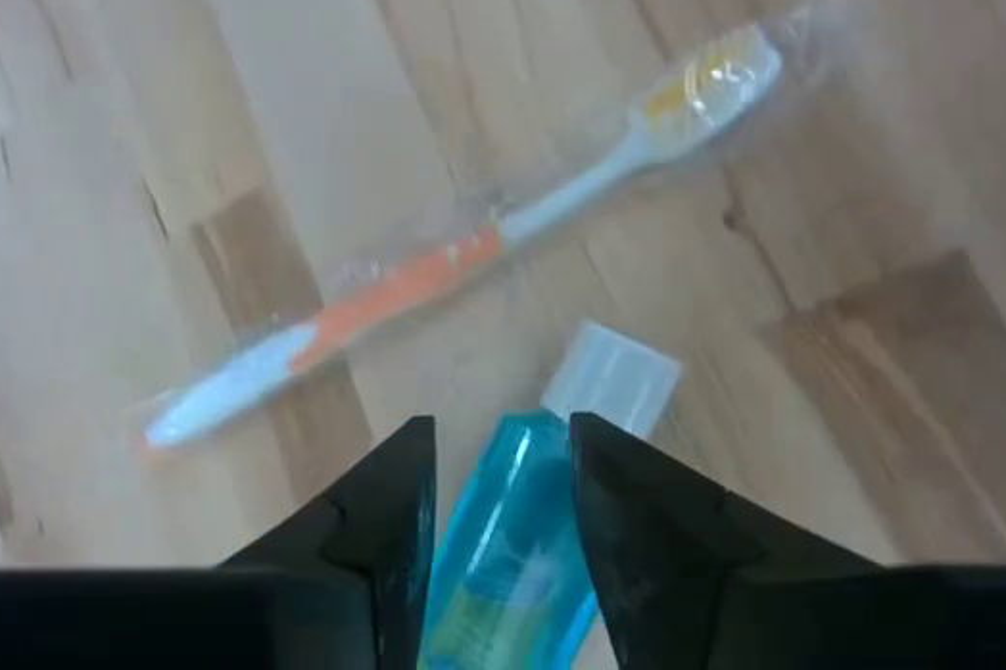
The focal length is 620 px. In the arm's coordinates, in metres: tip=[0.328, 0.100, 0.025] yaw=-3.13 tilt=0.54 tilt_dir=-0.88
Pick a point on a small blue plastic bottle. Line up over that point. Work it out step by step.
Small blue plastic bottle: at (509, 536)
Spot straight below the gripper: (538, 427)
Gap right in the picture ≈ -0.006 m
Gap up in the picture ≈ -0.023 m
Picture right, in the arm's axes = (cos(yaw), sin(yaw)) = (cos(-3.13), sin(-3.13)) = (-1.000, -0.012)
Picture up, in the arm's axes = (-sin(yaw), cos(yaw)) = (0.012, -1.000)
Move = gap right * picture right + gap up * picture up = -0.006 * (-1.000, -0.012) + (-0.023) * (0.012, -1.000) = (0.006, 0.023) m
Target = tip + move = (0.328, 0.100) + (0.006, 0.023) = (0.334, 0.123) m
Distance to move = sqrt(0.006^2 + 0.023^2) = 0.024 m
Already lined up (within 0.02 m)? 0.024 >= 0.02, so no
